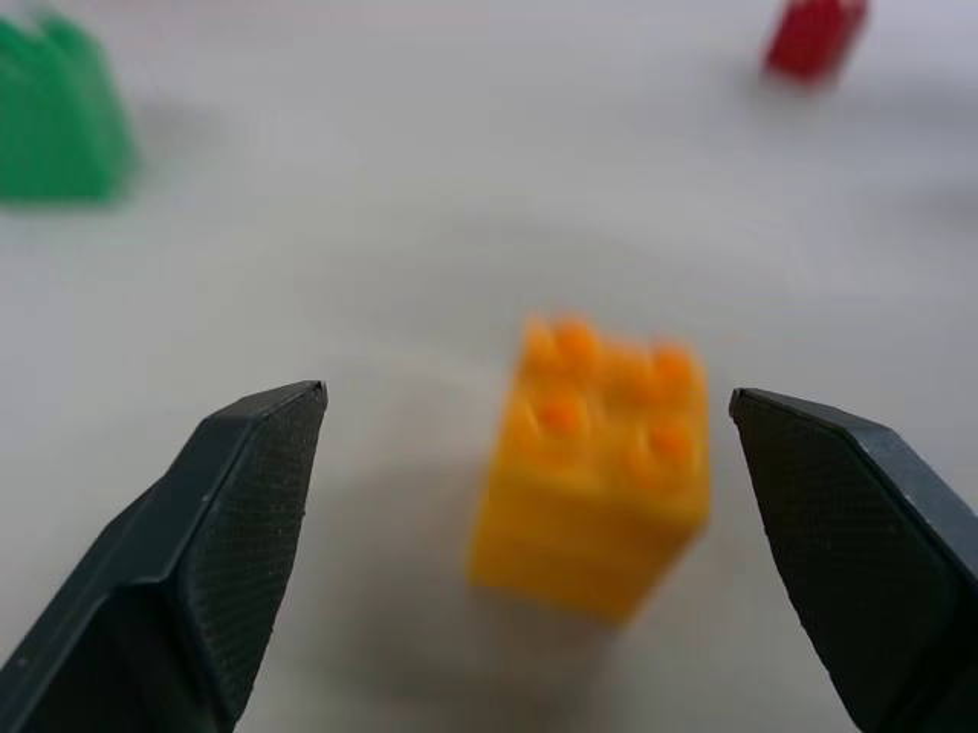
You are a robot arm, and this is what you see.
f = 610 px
**Question:** If the arm carries something sideways from the yellow block at (596, 497) to the green cube at (66, 138), which direction does it move across the picture, left or right?
**Answer:** Left.

**Question:** Scanning the image column by column from left to right, which do you reach first, the red cube at (816, 34) or the green cube at (66, 138)?
**Answer:** The green cube.

**Question:** If a radar at the camera scanned the scene, which of the green cube at (66, 138) or the red cube at (816, 34) would give the longer echo delay?
**Answer:** The red cube.

**Question:** With one ping from a sonar on the camera, would it pick up the echo off the yellow block at (596, 497) before the one off the red cube at (816, 34)?
**Answer:** Yes.

**Question:** Which way should a wrist camera swing, left or right, to re-center its view from the red cube at (816, 34) to the yellow block at (596, 497)?
**Answer:** Left.

**Question:** In a camera coordinate system whose z axis points into the scene, would the green cube at (66, 138) sit at a higher z than the yellow block at (596, 497)?
**Answer:** Yes.

